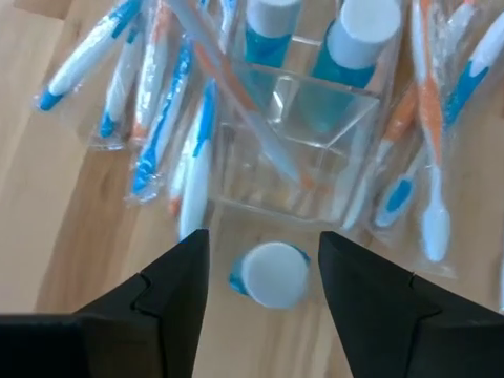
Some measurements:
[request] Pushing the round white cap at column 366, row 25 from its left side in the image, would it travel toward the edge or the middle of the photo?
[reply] the edge
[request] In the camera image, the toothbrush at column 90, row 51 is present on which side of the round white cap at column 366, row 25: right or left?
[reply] left
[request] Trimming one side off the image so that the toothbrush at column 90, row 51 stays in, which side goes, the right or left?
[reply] right
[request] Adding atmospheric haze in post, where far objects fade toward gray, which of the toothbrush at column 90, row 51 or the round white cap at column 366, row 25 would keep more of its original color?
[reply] the round white cap
